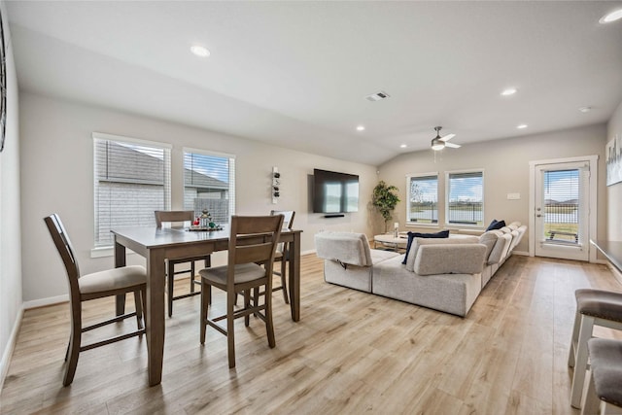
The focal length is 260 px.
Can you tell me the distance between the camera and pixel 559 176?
547 centimetres

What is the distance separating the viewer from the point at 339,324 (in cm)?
250

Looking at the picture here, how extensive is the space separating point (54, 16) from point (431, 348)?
153 inches

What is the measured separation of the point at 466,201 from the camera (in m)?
6.66

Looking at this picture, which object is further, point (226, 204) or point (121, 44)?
point (226, 204)

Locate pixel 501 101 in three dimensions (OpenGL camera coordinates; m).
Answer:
(2.77, 1.53, -3.82)

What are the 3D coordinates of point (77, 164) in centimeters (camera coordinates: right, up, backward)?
(-280, 51, -316)

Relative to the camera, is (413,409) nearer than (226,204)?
Yes

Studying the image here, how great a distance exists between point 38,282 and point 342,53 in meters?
4.08

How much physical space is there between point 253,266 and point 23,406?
1479mm

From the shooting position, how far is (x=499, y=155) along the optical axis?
6125 mm

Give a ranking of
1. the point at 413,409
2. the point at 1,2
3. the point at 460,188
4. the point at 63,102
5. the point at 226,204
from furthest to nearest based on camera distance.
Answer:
the point at 460,188 → the point at 226,204 → the point at 63,102 → the point at 1,2 → the point at 413,409

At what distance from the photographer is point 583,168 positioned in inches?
203

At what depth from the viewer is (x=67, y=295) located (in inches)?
123

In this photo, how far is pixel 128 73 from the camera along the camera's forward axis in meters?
2.83

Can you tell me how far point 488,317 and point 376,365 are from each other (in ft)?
5.06

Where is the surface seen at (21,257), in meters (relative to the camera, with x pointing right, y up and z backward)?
(-3.07, -0.53, -2.80)

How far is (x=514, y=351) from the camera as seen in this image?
2039 mm

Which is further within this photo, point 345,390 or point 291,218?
point 291,218

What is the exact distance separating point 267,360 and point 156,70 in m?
3.07

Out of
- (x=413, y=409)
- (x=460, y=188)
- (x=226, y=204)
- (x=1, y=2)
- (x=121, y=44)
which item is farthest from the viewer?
(x=460, y=188)

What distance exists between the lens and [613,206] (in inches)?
168

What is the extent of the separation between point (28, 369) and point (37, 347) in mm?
376
